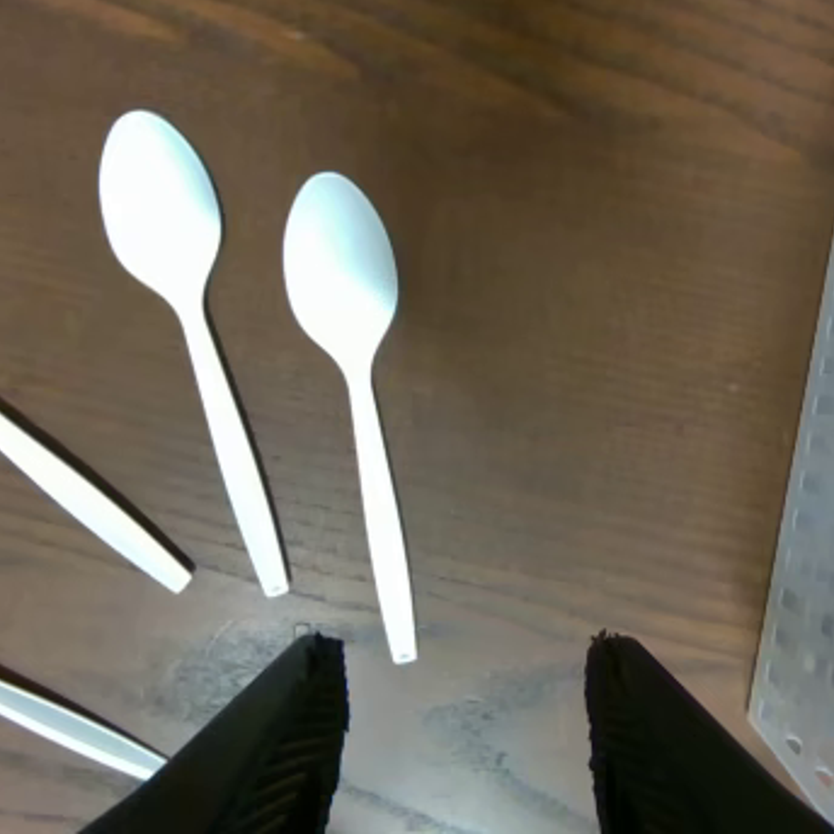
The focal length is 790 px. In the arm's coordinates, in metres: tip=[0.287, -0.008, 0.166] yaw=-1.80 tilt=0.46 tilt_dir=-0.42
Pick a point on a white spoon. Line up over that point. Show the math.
White spoon: pixel (340, 267)
Going straight down, the gripper lands at: (405, 492)
Gap right in the image ≈ -0.023 m
Gap up in the image ≈ 0.078 m
Image right, in the arm's axes = (cos(yaw), sin(yaw)) = (cos(-1.80), sin(-1.80)) = (-0.227, -0.974)
Image up, in the arm's axes = (-sin(yaw), cos(yaw)) = (0.974, -0.227)
Move = gap right × image right + gap up × image up = -0.023 × (-0.227, -0.974) + 0.078 × (0.974, -0.227) = (0.081, 0.005) m
Target = tip + move = (0.287, -0.008) + (0.081, 0.005) = (0.368, -0.003) m
Distance to move = √(0.081² + 0.005²) = 0.081 m
Lined up to begin with (within 0.02 m)? 0.081 ≥ 0.02, so no
